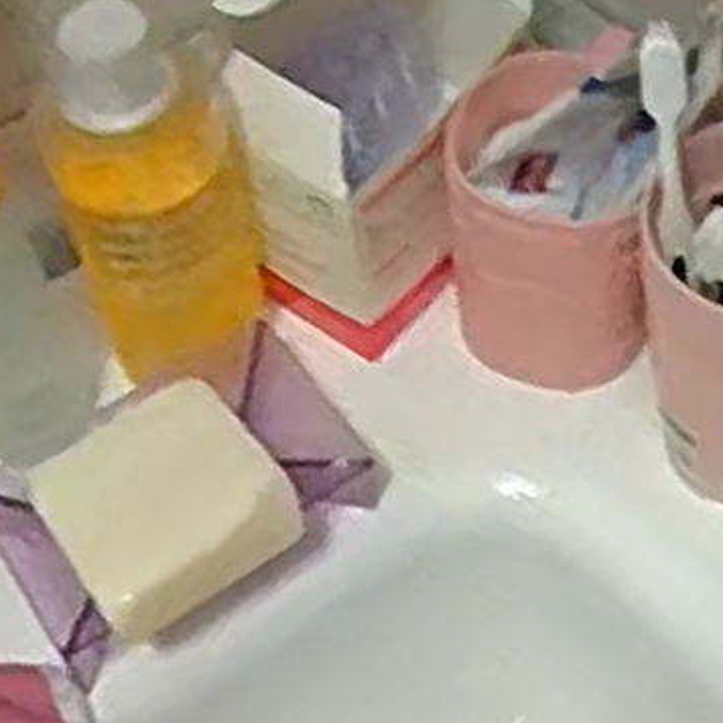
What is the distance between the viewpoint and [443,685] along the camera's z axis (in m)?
0.60

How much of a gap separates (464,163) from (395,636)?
17.7 cm

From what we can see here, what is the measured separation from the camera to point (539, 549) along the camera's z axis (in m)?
0.60

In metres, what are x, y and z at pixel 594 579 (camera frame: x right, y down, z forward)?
(0.088, 0.082, 0.600)

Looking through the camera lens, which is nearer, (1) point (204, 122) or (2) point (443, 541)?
(1) point (204, 122)

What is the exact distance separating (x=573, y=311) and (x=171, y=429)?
151 mm

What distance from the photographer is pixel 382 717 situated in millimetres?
593

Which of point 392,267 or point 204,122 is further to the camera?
point 392,267

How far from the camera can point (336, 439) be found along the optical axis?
0.60 meters

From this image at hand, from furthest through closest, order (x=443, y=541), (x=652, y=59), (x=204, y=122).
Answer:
(x=443, y=541) > (x=204, y=122) > (x=652, y=59)

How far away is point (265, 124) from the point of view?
0.57 meters

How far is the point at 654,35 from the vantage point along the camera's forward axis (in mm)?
465

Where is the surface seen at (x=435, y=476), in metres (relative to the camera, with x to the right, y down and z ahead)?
(0.028, 0.043, 0.598)

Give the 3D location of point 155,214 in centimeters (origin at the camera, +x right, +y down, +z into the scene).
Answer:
(-7.0, -5.1, 53.9)

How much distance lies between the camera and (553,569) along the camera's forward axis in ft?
1.97

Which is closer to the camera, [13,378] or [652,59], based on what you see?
[652,59]

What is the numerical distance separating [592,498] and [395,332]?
10.2cm

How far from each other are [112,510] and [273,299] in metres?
0.12

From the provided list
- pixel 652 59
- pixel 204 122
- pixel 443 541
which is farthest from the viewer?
pixel 443 541

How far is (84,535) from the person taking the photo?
551mm

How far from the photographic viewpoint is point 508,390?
0.60m

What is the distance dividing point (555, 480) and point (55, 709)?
19.6cm

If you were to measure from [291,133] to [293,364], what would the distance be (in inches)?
3.56
